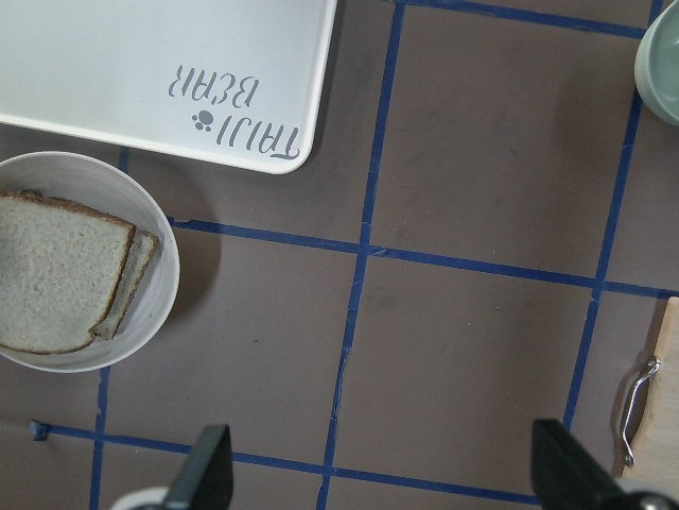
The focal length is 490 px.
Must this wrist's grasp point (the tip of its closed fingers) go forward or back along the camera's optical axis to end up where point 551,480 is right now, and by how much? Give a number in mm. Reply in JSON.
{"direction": "back", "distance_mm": 28}

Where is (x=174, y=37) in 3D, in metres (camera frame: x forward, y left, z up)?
(0.465, 0.163, 0.203)

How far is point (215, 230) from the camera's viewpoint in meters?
0.489

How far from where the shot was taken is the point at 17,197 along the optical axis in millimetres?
452

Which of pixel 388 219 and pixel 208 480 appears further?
pixel 388 219

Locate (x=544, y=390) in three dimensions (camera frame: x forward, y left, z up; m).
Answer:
(0.503, -0.205, -0.142)

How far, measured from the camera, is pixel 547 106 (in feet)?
1.530

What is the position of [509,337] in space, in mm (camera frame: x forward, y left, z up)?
(497, -166, -87)

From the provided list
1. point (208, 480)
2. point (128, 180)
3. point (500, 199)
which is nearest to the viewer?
point (208, 480)

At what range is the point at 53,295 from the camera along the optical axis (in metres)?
0.463

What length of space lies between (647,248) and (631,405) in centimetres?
16.2

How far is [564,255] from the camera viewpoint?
485mm

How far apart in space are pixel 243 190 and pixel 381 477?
1.090 feet

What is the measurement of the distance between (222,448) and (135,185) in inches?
14.50

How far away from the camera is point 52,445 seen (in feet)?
1.718

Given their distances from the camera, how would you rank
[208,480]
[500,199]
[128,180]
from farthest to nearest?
[500,199] > [128,180] > [208,480]

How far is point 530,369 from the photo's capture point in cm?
50.1

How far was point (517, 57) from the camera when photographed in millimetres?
461

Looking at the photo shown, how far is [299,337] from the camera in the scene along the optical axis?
0.501 m

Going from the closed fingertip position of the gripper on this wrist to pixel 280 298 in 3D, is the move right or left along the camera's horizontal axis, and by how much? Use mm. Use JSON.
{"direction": "left", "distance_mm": 77}

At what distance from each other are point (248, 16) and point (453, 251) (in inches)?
11.72

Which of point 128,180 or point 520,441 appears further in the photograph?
point 520,441

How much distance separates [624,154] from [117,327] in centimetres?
52.0

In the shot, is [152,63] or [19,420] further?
[19,420]

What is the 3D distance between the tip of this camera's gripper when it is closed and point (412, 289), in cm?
33.8

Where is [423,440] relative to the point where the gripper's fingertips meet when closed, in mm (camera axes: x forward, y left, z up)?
(354, -71, -137)

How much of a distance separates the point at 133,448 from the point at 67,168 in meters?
0.297
